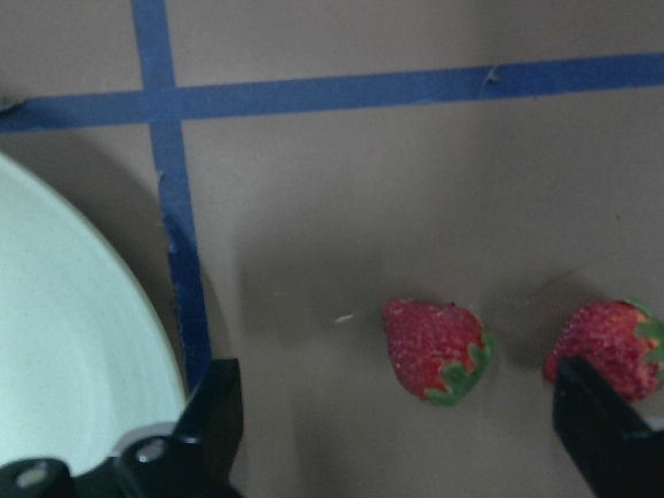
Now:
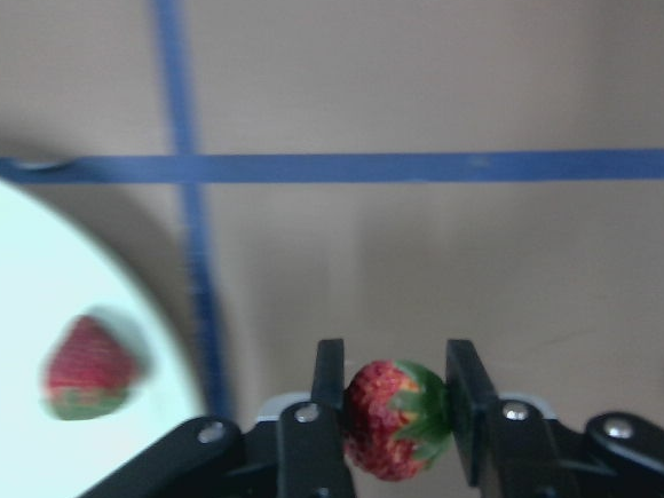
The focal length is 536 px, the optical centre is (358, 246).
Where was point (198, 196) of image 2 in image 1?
[172, 136]
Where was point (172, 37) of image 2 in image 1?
out of view
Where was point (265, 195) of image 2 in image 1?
[250, 130]
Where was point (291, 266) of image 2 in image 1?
[285, 212]
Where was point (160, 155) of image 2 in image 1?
[126, 90]
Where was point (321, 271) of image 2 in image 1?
[319, 216]
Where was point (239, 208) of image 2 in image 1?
[222, 148]
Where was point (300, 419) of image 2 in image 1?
on the gripper
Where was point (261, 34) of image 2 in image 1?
out of view
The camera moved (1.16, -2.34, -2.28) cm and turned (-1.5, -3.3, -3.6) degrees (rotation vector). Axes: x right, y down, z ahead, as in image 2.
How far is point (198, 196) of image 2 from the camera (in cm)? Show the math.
Same point in image 1: (172, 136)
Lens distortion: small
With the camera's turn undone = (172, 136) rotated by (1.5, 3.3, 3.6) degrees = (213, 113)
Parallax in y = 113 - 196 = -83 px
Pixels from centre = 113 - 246 = -133 px
Depth = (focal length * move down - pixels from centre * move ahead) / parallax = (536 * (-2.34) - (-133) * (-2.28)) / (-83) = (-1254.24 - 303.24) / (-83) = -1557.48 / (-83) = 18.8 cm
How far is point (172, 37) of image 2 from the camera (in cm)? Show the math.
Same point in image 1: out of view, so can't triangulate
Depth ≈ 17.4 cm
